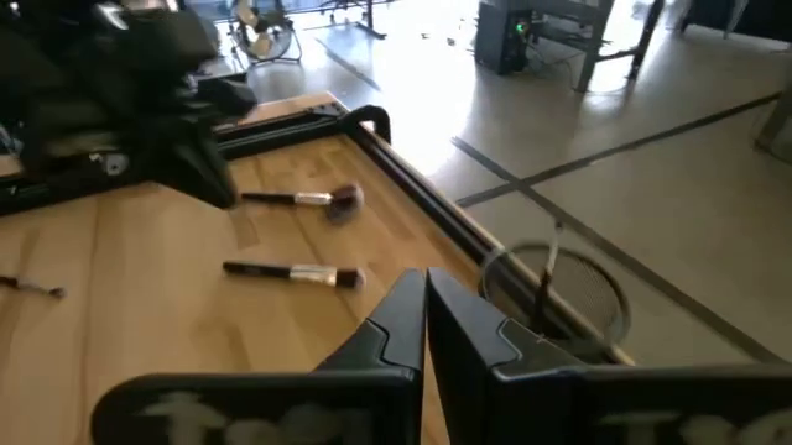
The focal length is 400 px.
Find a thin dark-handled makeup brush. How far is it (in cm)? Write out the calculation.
Location: (348, 278)
Edges: (223, 267), (364, 279)
Span in the image = √((364 − 223)² + (279 − 267)²) = 142 px
Physical span ≈ 14.4 cm
Depth = focal length × physical span / span in the image = 400 × 14.4 / 142 = 40.6 cm
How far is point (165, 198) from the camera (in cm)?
50.8
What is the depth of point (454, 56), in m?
3.652
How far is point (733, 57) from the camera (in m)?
3.536
